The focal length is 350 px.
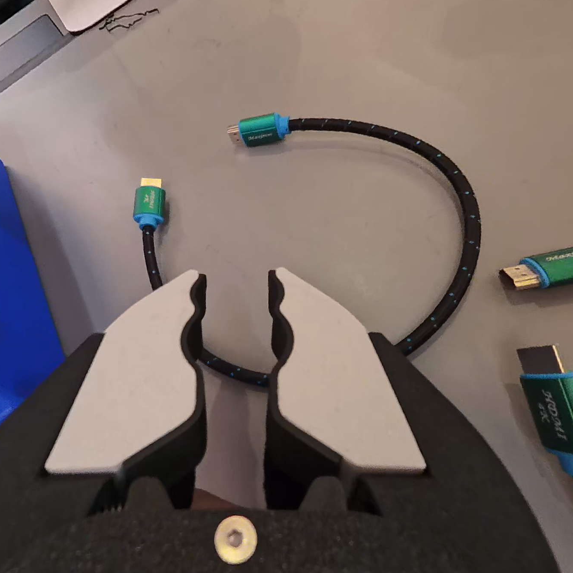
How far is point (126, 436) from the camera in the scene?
0.062 m

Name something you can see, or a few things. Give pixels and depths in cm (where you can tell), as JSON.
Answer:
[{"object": "cable plug", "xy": [151, 203]}, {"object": "grey table", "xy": [409, 43], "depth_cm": 25.8}, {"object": "HDMI cable", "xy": [472, 227]}]

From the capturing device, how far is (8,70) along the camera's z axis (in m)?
0.384

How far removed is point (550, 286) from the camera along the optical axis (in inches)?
6.43

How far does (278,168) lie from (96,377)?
0.190 metres

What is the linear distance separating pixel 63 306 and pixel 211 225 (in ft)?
0.378

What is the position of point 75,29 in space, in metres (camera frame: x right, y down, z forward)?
(-0.246, -0.295, 0.379)

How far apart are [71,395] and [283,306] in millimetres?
60

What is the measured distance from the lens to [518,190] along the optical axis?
0.636 ft

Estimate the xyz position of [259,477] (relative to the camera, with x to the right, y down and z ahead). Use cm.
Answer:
(-1.4, 8.7, 15.3)

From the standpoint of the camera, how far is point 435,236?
19.1 centimetres

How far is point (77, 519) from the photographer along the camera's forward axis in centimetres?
4.9

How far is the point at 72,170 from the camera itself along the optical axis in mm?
277

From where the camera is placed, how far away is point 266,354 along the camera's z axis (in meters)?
0.178
